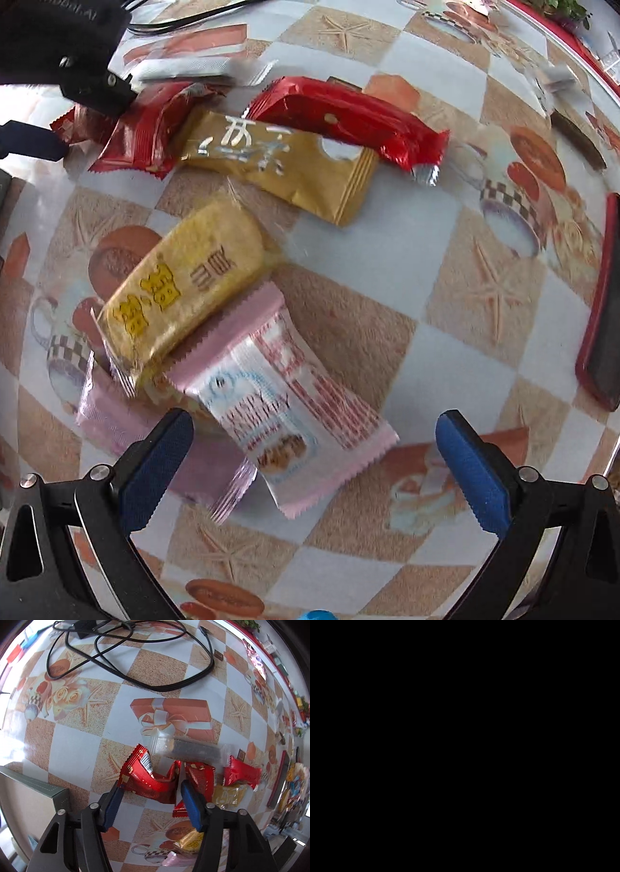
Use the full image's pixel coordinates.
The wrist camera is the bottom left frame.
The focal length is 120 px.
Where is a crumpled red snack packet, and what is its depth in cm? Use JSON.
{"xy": [149, 777], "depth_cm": 10.1}
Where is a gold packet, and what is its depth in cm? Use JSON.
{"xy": [226, 794], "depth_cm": 12.8}
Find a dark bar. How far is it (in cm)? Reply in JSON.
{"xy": [186, 748], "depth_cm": 11.7}
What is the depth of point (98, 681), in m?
0.110
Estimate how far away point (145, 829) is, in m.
0.130
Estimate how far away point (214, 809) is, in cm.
6.9
